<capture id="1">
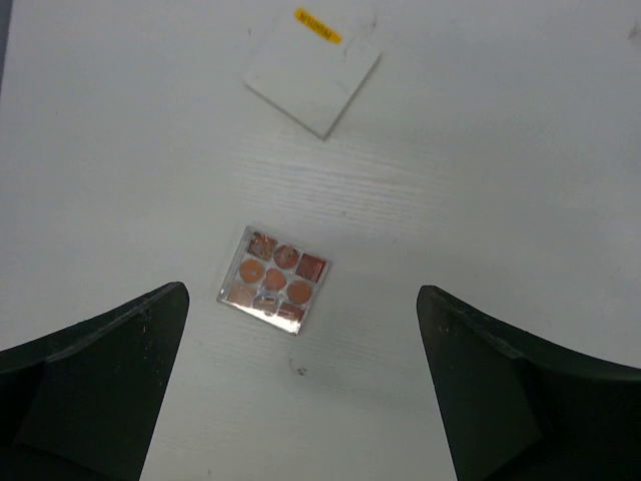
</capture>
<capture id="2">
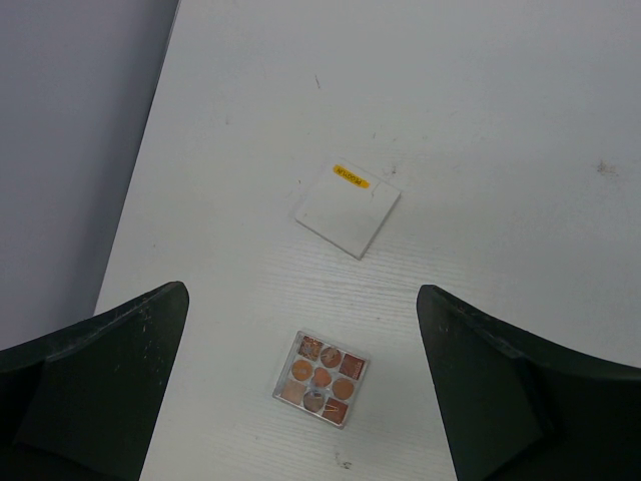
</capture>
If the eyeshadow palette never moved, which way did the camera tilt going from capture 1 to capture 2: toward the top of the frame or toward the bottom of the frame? toward the top of the frame
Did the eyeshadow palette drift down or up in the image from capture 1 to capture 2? down
